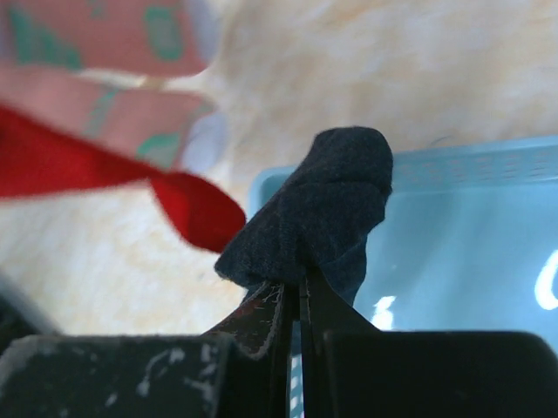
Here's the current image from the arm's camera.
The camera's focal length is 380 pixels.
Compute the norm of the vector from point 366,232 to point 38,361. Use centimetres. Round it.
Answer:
about 11 cm
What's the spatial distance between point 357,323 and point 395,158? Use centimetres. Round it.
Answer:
about 15 cm
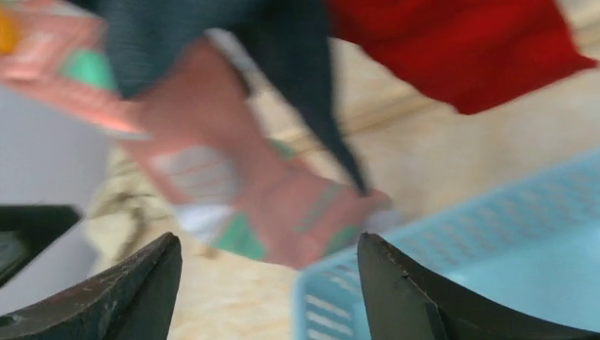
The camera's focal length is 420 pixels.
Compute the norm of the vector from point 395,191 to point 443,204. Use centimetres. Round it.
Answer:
about 6 cm
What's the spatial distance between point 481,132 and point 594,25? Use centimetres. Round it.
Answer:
about 13 cm
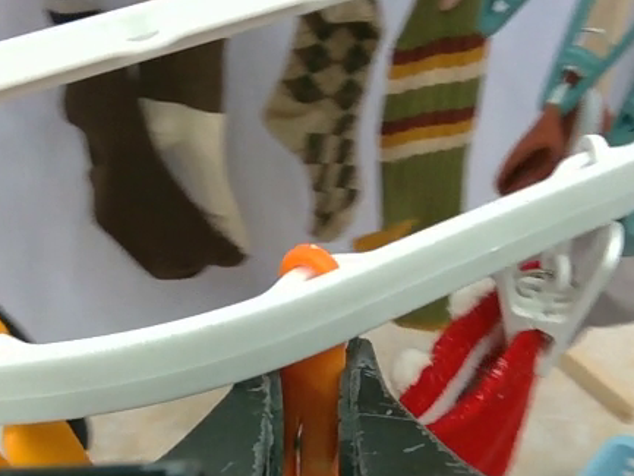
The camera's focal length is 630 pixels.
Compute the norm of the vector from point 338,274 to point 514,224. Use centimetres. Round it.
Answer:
about 4 cm
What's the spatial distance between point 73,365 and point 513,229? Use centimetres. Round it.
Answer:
about 9 cm
